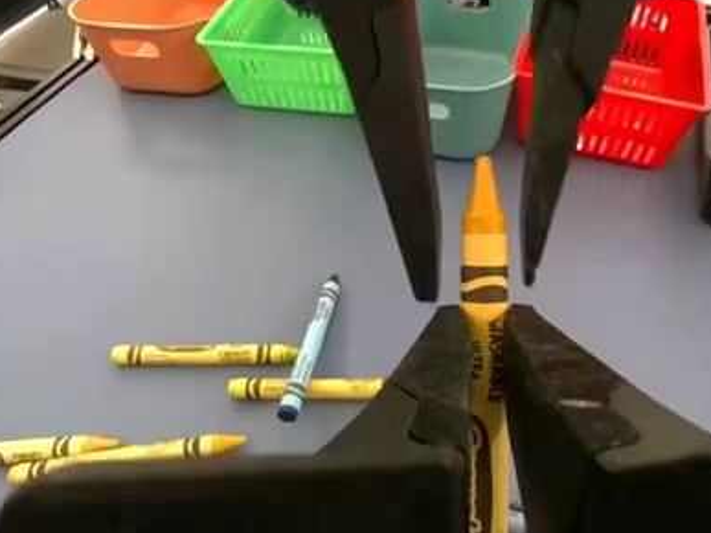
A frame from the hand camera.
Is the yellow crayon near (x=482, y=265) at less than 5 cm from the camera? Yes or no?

No

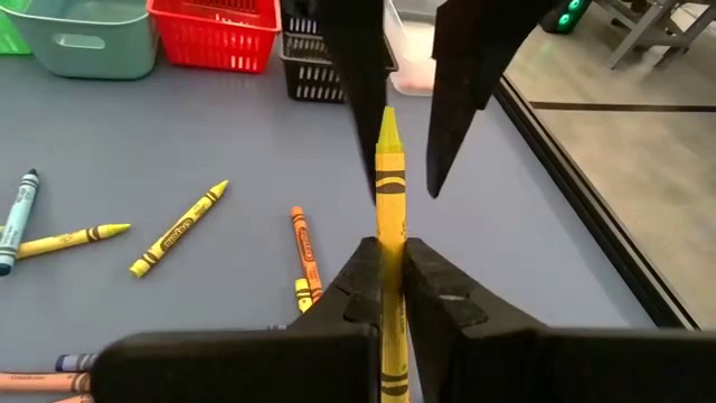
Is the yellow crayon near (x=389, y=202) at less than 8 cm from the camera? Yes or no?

No

